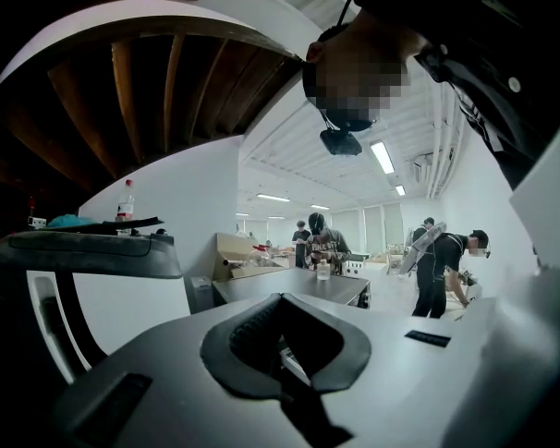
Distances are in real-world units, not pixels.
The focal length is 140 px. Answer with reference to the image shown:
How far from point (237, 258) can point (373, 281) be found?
2.969 meters

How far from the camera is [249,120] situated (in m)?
1.534

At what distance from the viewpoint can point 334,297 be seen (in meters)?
0.440

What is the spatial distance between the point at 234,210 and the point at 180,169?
78.1 cm

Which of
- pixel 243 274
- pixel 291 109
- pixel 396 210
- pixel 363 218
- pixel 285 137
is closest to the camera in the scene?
pixel 243 274

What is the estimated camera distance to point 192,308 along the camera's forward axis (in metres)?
1.247

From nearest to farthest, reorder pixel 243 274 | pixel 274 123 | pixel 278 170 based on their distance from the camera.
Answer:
pixel 243 274
pixel 274 123
pixel 278 170

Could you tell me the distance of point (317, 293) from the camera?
49.6 cm

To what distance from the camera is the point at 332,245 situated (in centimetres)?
146.1

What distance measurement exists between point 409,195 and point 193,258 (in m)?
5.723

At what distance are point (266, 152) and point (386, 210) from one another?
4272 millimetres

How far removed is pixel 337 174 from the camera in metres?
3.172

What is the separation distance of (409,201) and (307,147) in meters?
3.893

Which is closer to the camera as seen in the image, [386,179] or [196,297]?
[196,297]

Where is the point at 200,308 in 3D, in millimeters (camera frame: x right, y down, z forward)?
(-679, 722, 982)

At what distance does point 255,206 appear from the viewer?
5.206 meters

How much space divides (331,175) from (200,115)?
10.007 ft

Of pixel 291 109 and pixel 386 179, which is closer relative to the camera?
pixel 291 109

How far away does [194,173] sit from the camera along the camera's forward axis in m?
1.366

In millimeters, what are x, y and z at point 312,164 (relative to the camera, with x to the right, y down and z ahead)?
(701, -1271, 2821)

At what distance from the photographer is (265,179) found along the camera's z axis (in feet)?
11.431

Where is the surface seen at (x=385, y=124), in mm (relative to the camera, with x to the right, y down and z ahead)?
(1456, -1385, 1410)

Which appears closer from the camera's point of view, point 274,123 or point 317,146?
point 274,123
